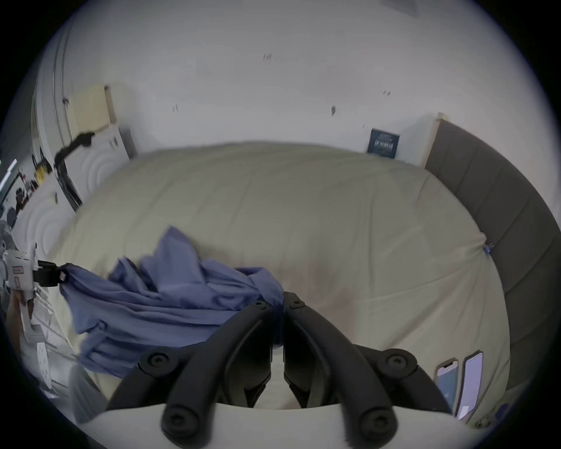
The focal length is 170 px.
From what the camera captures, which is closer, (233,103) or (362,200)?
(362,200)

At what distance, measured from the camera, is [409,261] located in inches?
11.20

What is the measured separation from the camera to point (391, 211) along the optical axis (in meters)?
0.39

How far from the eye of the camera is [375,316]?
0.23 meters

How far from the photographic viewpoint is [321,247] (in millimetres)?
335

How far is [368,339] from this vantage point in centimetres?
20.3

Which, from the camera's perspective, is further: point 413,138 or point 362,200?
point 413,138

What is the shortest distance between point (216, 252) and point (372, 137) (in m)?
0.92

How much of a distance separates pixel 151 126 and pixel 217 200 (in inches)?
44.70

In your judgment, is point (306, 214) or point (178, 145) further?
point (178, 145)

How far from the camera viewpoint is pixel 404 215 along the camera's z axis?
1.248 feet

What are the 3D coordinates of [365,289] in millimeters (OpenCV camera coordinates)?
(156, 118, 264)

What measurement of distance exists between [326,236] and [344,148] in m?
0.70

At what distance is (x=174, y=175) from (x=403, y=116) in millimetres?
1173

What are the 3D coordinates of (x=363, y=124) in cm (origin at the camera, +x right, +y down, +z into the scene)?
(43.9, -53.2, 70.3)

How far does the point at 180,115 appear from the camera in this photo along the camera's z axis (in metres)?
0.81

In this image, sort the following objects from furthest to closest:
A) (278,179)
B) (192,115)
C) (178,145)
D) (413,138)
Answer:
1. (178,145)
2. (192,115)
3. (413,138)
4. (278,179)

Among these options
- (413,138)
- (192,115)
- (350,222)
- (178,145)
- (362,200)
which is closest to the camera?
(350,222)

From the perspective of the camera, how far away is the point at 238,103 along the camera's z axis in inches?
29.20

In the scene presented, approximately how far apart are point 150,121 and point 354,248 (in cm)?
150.8

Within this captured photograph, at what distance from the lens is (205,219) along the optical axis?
403mm

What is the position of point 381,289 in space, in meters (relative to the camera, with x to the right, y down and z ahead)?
(0.188, 0.121, 0.259)

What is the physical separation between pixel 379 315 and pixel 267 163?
59.5 cm
